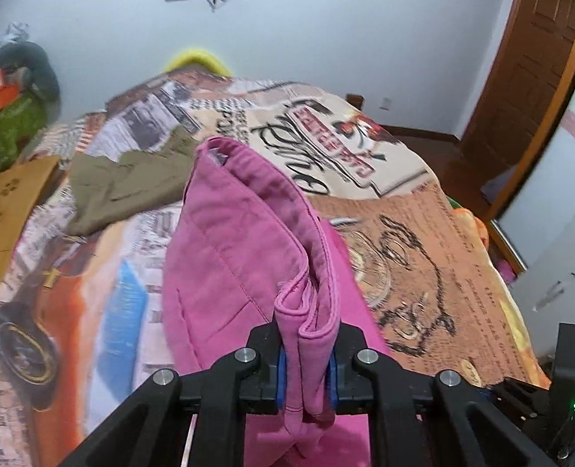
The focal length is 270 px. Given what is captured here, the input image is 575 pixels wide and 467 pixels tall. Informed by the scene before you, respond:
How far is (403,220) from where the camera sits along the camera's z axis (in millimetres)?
416

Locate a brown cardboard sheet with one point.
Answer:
(0, 218)

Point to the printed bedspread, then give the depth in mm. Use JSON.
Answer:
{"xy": [437, 261], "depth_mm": 362}

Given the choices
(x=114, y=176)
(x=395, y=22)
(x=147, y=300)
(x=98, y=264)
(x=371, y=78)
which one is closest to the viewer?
(x=147, y=300)

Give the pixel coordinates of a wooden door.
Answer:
(533, 65)

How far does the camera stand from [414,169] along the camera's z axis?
0.482 m

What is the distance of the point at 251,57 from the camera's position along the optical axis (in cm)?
125.7

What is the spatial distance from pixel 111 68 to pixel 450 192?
217.6 centimetres

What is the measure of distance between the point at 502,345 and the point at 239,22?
63.79 inches

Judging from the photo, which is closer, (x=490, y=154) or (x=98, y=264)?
(x=98, y=264)

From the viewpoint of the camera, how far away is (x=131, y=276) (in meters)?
0.259

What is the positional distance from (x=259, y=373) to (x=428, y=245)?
1.266 ft

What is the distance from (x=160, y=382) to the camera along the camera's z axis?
6.4 cm

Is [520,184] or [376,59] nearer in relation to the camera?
[520,184]

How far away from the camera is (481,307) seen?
1.020ft

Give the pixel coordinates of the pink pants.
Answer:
[227,252]

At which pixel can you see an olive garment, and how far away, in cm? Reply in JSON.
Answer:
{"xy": [131, 183], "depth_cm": 39.1}

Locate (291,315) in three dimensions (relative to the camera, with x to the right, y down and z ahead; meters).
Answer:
(0.001, 0.027, 0.086)

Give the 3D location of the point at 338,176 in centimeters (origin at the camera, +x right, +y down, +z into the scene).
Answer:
(8.8, -10.1, 46.0)

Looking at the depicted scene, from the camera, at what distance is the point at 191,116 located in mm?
561

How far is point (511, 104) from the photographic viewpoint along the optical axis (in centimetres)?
130.1

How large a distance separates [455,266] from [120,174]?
1.958 ft
